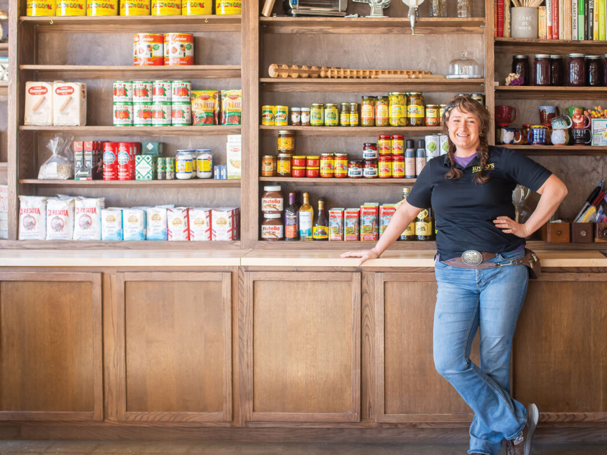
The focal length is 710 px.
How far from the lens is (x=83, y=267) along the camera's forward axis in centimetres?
366

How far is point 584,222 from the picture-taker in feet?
12.4

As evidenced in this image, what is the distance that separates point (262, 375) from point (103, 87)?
6.37ft

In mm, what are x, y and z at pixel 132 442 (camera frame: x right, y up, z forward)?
(-879, -1105, 3723)

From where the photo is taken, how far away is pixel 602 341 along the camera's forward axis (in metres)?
3.51

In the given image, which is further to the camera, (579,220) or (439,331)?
(579,220)

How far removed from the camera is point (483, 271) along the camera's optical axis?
312 centimetres

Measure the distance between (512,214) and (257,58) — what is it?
1591 millimetres

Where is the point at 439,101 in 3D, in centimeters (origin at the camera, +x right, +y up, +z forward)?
(79, 73, 410)

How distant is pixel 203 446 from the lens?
366 centimetres

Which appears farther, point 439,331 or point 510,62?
point 510,62

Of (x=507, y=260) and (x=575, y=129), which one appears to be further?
(x=575, y=129)

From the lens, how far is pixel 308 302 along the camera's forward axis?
3.59 m

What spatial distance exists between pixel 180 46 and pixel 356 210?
52.2 inches

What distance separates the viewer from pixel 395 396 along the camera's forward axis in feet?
11.7

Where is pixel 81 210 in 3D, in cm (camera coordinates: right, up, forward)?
(-123, 9, 401)

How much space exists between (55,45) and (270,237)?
1725 mm

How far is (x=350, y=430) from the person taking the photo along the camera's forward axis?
3655 mm

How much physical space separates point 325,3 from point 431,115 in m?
0.84

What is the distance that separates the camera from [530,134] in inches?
151

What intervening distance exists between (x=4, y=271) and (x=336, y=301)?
1.68m
